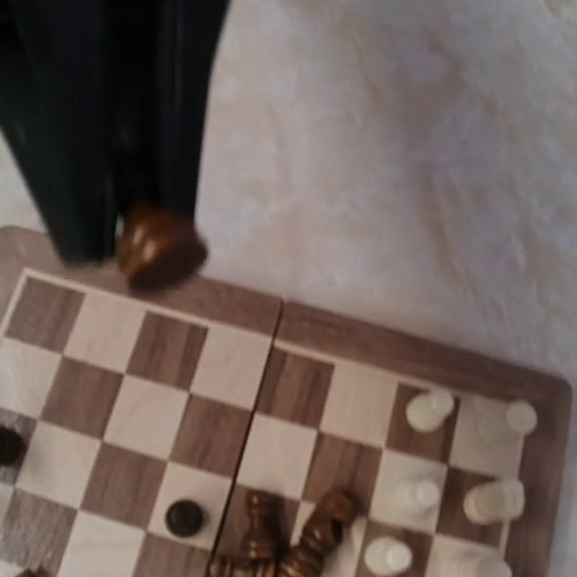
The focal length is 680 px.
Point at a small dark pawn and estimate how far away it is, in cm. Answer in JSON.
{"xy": [183, 516], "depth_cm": 26.6}
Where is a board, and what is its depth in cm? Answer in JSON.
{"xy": [205, 392], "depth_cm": 29.3}
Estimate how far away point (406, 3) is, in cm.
41.9
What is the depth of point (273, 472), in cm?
28.2
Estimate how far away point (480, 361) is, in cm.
30.5
